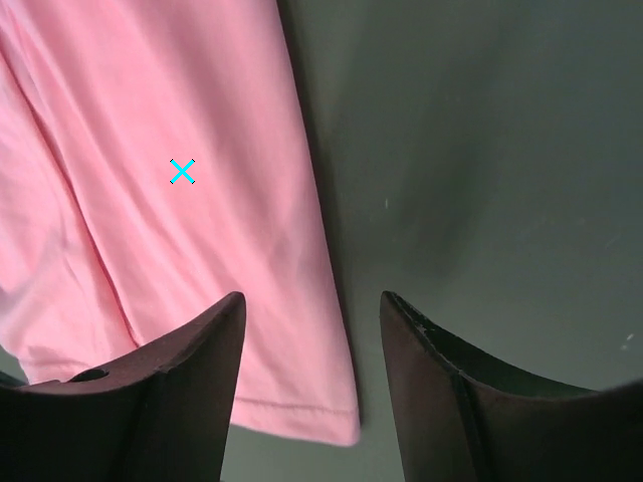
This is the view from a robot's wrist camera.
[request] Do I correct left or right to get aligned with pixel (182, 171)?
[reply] Left.
